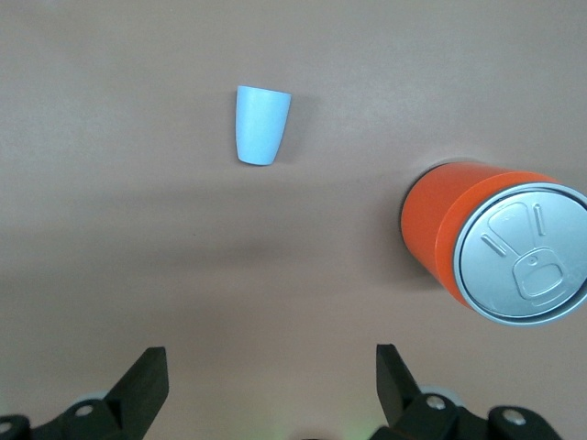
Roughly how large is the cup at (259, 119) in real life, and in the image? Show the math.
Actual size: about 11.2 cm
Edges: (252, 163), (265, 89)
Size in the image = sqrt((265 - 252)^2 + (163 - 89)^2) = 75 px
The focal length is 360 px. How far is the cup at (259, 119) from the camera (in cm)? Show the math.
Depth = focal length * actual size / size in the image = 360 * 11.2 / 75 = 53.8 cm
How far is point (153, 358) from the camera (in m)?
0.136
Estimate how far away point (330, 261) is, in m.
0.608
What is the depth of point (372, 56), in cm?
52.9
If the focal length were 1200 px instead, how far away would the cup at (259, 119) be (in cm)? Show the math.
Depth = focal length * actual size / size in the image = 1200 * 11.2 / 75 = 179.2 cm
